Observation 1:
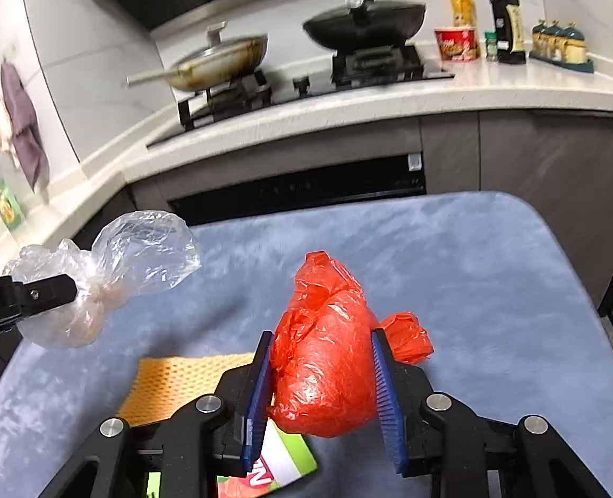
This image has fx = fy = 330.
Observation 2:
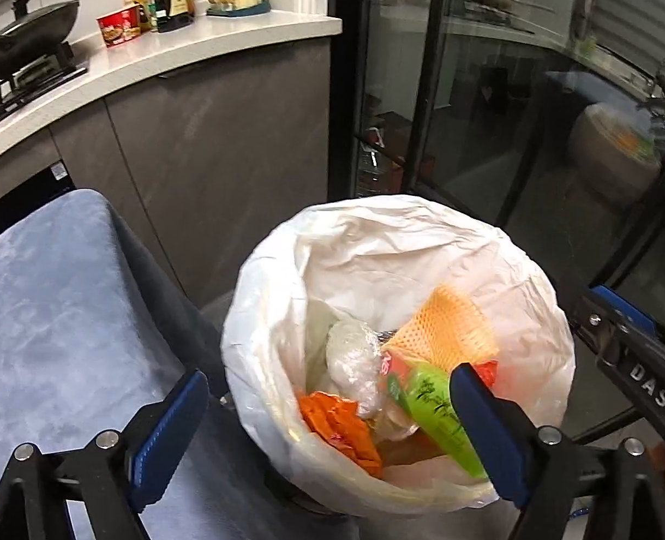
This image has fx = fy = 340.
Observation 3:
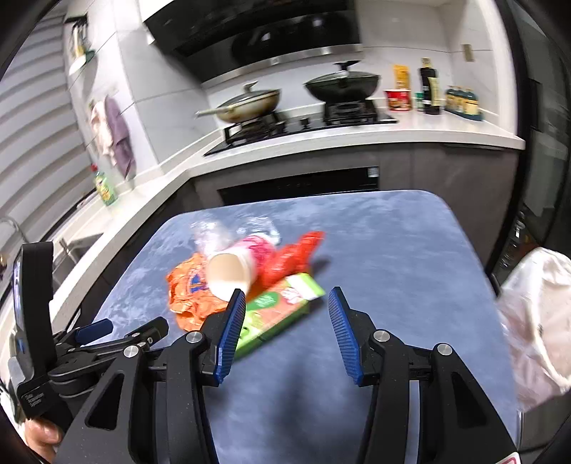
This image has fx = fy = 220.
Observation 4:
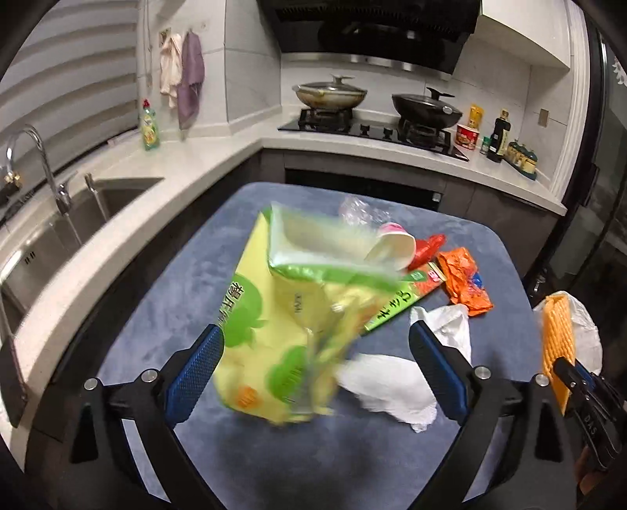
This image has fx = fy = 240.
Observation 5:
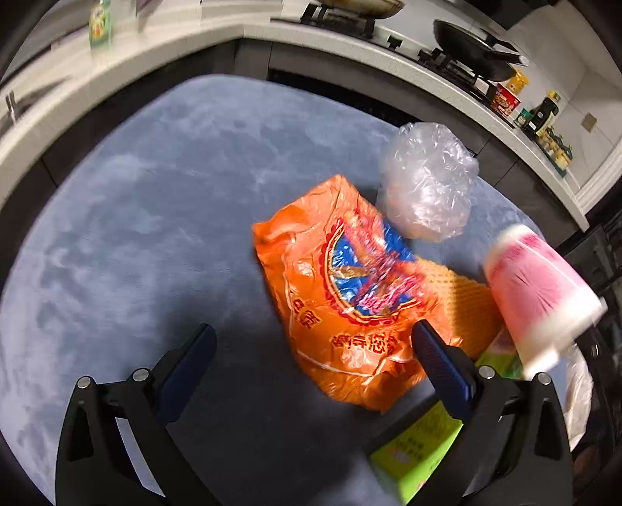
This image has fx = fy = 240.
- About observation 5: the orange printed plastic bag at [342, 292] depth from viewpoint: 0.124 metres.
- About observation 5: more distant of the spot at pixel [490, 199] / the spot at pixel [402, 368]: The spot at pixel [490, 199].
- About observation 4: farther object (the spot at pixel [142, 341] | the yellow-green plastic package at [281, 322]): The spot at pixel [142, 341].
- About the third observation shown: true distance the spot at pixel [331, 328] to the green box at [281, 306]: 0.062 metres.
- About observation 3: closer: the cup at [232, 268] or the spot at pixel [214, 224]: The cup at [232, 268].
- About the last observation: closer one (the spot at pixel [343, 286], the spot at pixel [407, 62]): The spot at pixel [343, 286].
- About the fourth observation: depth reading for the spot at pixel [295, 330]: 0.137 metres.
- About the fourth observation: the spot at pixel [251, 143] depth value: 0.712 metres.
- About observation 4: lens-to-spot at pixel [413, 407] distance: 0.186 metres.
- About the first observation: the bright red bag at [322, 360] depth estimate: 0.101 metres.
